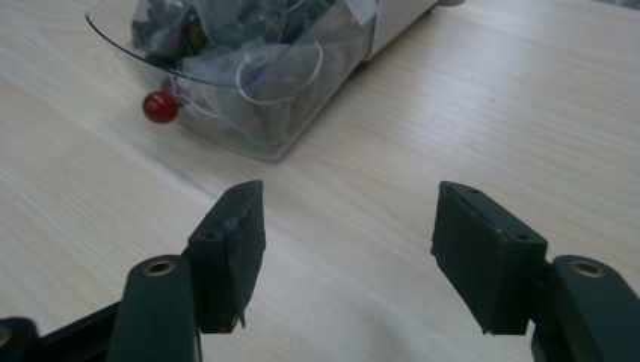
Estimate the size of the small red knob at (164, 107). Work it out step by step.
Real size ≈ 1.6 cm
Opposite edges: (144, 107), (177, 107)
Size in the image = 177 - 144 = 33 px
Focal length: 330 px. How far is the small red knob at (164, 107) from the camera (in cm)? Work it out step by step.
Depth = focal length · real size / size in the image = 330 · 1.6 / 33 = 16.0 cm
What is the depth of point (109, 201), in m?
0.17
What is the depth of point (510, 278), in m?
0.07
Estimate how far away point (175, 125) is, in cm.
21.1
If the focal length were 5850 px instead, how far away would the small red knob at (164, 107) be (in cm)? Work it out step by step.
Depth = focal length · real size / size in the image = 5850 · 1.6 / 33 = 283.6 cm
